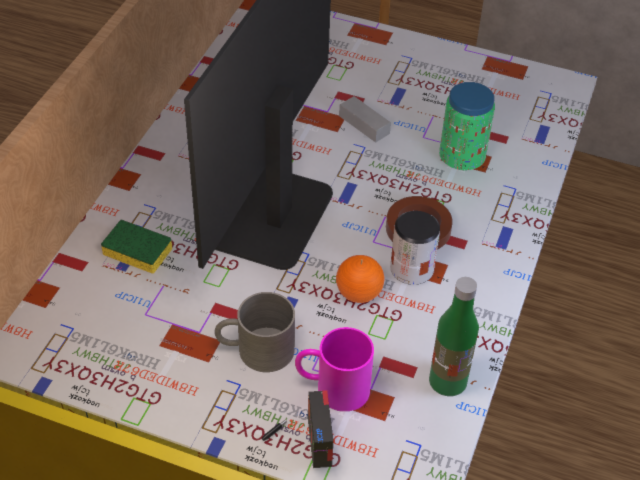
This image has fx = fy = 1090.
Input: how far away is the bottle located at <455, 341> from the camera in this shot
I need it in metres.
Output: 1.58 metres.
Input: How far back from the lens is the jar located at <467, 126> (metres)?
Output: 1.94 metres.
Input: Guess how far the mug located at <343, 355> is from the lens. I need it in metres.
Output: 1.68 metres.
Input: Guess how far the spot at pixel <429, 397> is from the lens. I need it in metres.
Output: 1.68 metres.
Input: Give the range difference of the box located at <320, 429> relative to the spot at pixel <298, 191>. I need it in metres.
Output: -0.41 metres.
